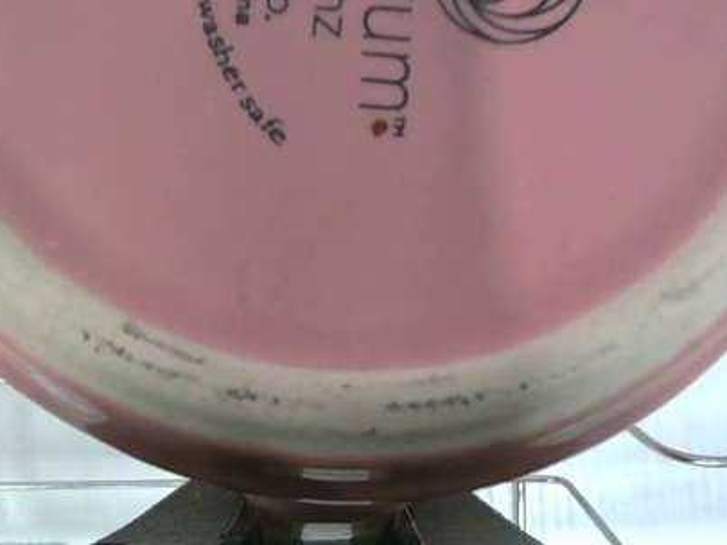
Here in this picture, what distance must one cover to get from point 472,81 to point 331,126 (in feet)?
0.048

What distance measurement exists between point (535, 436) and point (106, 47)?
56mm

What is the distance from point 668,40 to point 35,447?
20.9cm

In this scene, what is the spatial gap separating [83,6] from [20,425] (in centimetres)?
18.1

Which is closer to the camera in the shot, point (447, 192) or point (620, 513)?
point (447, 192)

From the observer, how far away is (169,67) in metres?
0.070

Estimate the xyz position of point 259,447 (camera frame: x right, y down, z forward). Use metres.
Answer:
(-0.010, 0.017, 0.066)

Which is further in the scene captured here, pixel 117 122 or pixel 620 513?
pixel 620 513

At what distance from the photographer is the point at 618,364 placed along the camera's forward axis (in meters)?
0.068

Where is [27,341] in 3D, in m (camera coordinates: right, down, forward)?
(-0.032, 0.007, 0.065)

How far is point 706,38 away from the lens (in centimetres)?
7.2

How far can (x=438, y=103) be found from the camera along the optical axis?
7.1 cm

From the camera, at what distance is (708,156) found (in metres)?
0.070

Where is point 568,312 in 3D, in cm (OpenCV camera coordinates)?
(2.0, 0.4, 6.8)

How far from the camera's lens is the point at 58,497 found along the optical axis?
212mm

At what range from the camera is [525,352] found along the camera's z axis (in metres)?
0.067

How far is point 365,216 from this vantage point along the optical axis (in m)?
0.069

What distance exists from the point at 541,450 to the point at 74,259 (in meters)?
0.049

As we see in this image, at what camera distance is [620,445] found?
8.88 inches

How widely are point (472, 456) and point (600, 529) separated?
0.179 metres

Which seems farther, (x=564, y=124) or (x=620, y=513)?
(x=620, y=513)
